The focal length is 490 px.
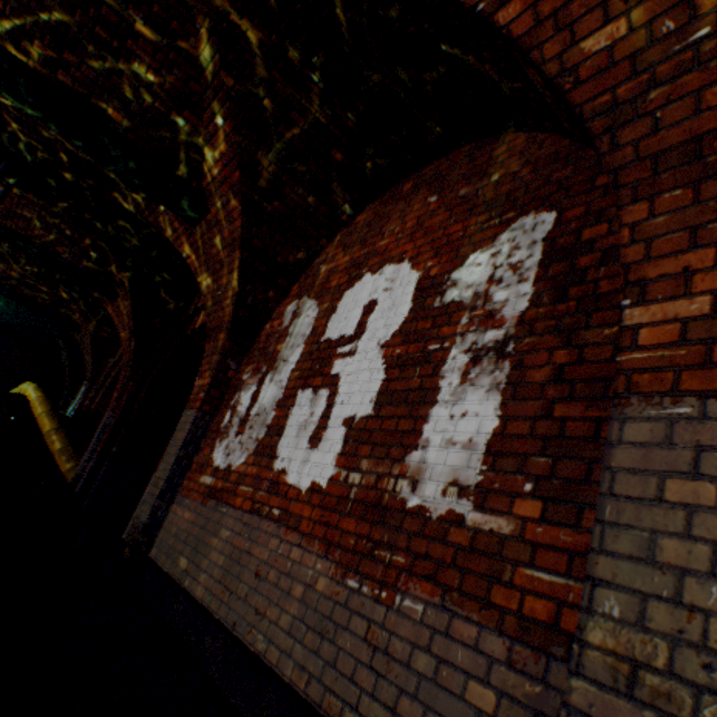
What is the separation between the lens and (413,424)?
2884 millimetres

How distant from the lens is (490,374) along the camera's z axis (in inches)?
103

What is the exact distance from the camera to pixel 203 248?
6161mm

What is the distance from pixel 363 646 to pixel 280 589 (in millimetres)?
890

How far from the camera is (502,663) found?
179 centimetres

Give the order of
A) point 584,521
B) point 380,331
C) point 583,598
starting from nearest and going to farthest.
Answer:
point 583,598 → point 584,521 → point 380,331

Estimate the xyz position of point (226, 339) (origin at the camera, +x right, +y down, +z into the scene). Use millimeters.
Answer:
(-1487, -198, 5582)

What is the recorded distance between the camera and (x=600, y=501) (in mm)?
1635

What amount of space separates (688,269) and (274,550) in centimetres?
284

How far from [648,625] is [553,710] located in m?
0.51

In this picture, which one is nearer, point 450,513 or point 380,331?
point 450,513

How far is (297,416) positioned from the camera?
4.04m

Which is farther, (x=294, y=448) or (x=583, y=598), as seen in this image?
(x=294, y=448)

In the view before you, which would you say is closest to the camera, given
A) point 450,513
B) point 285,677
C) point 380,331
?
point 450,513

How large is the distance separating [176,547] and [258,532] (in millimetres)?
1452

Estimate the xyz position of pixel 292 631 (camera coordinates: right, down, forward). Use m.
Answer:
(-0.38, 1.57, 2.76)

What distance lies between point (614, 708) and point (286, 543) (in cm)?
228

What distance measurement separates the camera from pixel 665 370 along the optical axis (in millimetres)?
1683

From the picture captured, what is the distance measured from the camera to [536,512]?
2.01 m

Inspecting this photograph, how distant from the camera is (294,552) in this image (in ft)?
10.3

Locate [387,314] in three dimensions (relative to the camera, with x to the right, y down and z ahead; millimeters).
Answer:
(214, -320, 3761)

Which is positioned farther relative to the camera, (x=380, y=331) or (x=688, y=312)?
(x=380, y=331)

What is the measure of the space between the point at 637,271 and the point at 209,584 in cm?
356
